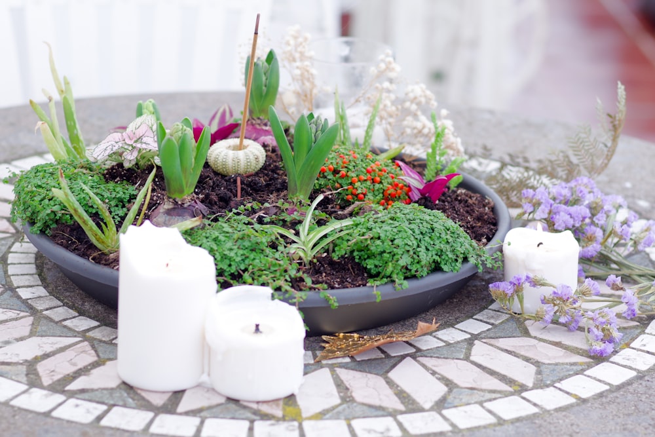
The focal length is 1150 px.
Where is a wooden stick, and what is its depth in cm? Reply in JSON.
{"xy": [249, 84], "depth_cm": 91.3}
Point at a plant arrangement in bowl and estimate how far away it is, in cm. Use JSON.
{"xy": [267, 211], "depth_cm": 91.5}
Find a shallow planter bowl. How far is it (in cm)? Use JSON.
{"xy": [315, 306], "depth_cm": 81.7}
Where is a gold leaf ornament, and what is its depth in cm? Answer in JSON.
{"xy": [368, 341], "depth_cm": 83.0}
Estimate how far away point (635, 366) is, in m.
0.828
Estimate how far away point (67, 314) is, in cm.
86.3
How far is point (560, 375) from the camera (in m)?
0.813
